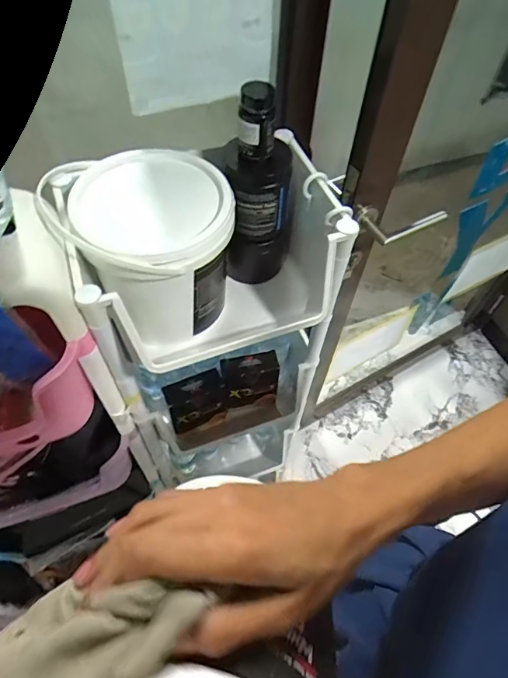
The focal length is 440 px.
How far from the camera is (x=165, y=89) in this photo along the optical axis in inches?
24.73

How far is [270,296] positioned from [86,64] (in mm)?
479

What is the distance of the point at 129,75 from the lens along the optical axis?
0.610 meters

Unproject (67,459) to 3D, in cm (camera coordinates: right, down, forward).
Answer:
(-33.4, 21.5, 79.0)

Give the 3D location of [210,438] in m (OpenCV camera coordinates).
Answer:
(-0.096, 0.217, 0.963)

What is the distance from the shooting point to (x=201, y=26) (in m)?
0.586

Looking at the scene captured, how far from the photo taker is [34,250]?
458 millimetres

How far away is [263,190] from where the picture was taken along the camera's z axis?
1.933 ft

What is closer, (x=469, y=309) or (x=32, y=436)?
(x=32, y=436)

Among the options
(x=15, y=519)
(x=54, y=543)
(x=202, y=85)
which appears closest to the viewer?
(x=202, y=85)

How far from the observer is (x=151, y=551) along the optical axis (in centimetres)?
21.9

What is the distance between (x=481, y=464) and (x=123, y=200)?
0.513m

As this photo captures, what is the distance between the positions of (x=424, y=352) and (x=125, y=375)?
5.924 feet

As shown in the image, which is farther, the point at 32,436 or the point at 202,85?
the point at 202,85

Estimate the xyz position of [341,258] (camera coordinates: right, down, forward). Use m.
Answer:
(0.114, -0.105, 0.575)

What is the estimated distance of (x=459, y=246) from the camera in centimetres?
131.4

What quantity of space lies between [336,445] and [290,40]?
1.432 m

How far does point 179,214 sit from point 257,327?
0.210 meters

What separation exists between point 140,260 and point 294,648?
37.4cm

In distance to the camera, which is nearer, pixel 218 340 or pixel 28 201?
pixel 28 201

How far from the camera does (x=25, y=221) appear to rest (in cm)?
46.5

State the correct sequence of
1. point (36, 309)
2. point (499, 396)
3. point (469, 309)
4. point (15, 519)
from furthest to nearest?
point (469, 309)
point (499, 396)
point (15, 519)
point (36, 309)

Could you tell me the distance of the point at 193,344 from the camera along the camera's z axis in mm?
658
